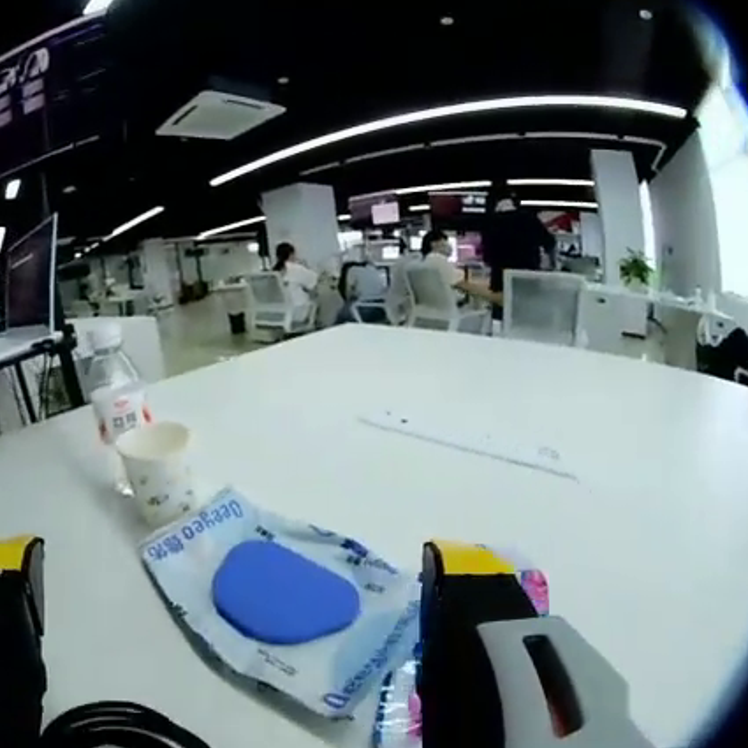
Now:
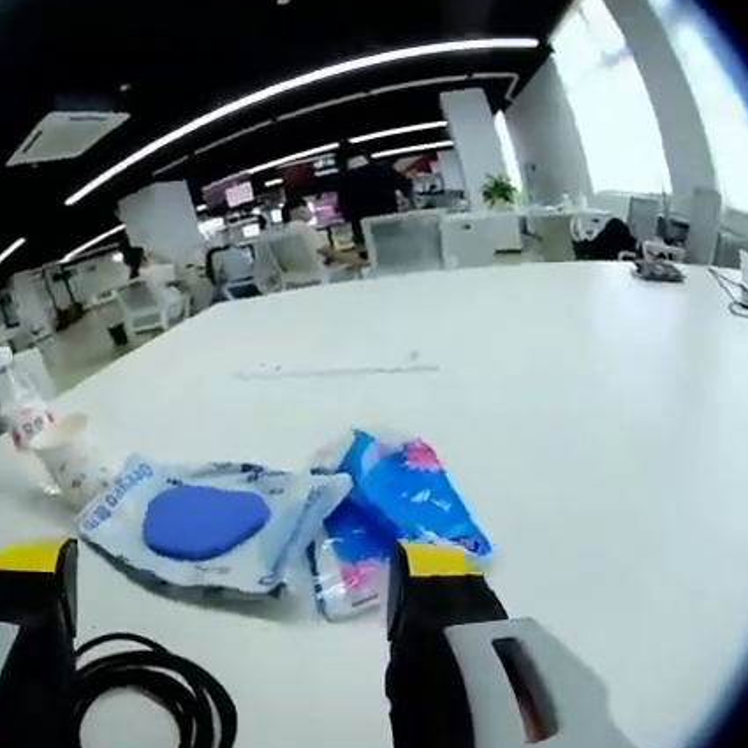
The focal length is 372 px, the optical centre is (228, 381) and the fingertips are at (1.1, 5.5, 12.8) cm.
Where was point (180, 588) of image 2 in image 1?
[233, 673]
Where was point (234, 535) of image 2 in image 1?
[313, 627]
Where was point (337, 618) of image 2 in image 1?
out of view
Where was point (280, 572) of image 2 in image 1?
[351, 700]
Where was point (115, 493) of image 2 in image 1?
[194, 525]
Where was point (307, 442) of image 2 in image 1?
[420, 533]
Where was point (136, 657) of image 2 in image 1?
[142, 720]
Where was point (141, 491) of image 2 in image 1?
[224, 532]
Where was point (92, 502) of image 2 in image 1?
[166, 527]
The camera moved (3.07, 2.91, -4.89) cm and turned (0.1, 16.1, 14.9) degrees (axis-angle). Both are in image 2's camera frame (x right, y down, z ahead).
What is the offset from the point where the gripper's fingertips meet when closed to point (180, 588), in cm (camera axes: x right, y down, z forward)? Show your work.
Match in image 1: (233, 673)
Lens distortion: too large to triangulate
Depth by eye ≈ 22.2 cm
Right of the camera ≈ -3.3 cm
Down from the camera ≈ 14.0 cm
From the fingertips = (right, down, depth) - fingertips = (-3.3, 14.0, 22.2) - (1.1, 5.5, 12.8) = (-4.4, 8.5, 9.4) cm
Would the fingertips close on that exact spot? no
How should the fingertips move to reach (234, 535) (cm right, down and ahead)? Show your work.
Match in image 1: (313, 627)
Lens distortion: too large to triangulate
Depth by eye ≈ 24.1 cm
Right of the camera ≈ 0.4 cm
Down from the camera ≈ 10.7 cm
From the fingertips = (right, down, depth) - fingertips = (0.4, 10.7, 24.1) - (1.1, 5.5, 12.8) = (-0.7, 5.2, 11.3) cm
Would the fingertips close on that exact spot? no
